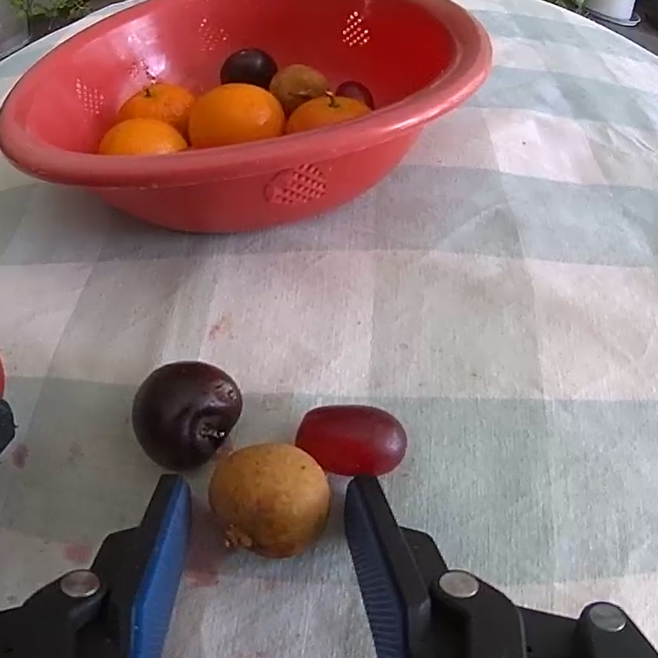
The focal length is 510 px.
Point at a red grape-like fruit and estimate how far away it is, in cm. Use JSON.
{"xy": [352, 438], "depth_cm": 12.1}
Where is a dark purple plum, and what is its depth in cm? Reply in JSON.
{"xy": [186, 411], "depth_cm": 12.7}
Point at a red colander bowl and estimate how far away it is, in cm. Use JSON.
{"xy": [305, 188], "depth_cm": 14.9}
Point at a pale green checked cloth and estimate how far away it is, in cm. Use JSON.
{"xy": [597, 322], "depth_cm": 14.1}
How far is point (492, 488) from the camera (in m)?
0.12
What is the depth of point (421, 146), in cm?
20.0
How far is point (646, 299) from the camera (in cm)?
14.2
